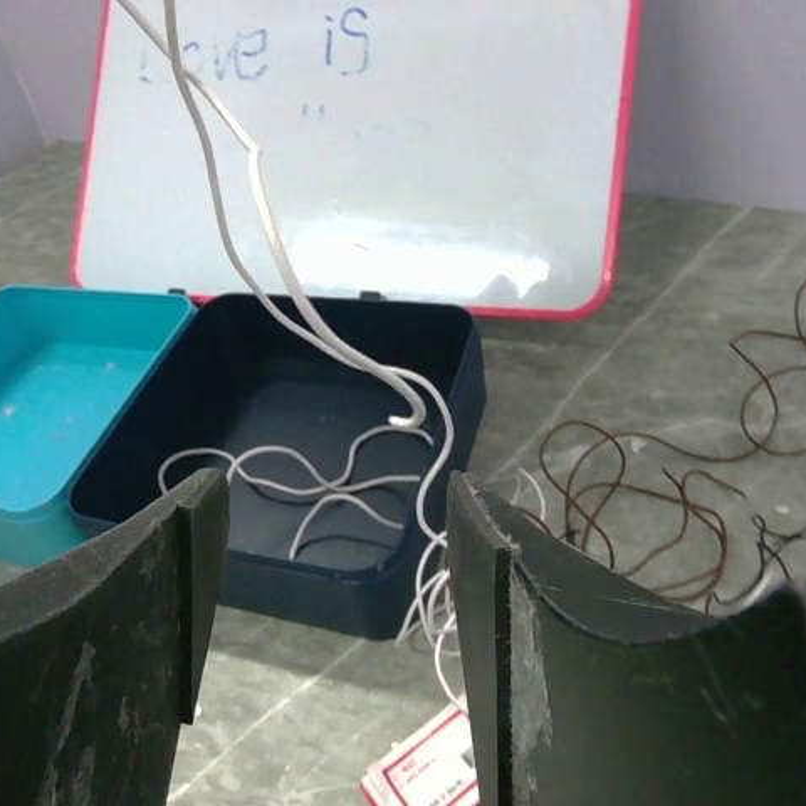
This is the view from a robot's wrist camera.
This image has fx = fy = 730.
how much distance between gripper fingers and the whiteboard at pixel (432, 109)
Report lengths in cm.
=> 38.5
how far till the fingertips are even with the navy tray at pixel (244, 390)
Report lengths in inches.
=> 9.4
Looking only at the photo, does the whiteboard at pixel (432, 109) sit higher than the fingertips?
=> yes
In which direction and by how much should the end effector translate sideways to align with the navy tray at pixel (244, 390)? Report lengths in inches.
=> left: 3.0
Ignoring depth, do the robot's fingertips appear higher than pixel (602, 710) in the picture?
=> yes
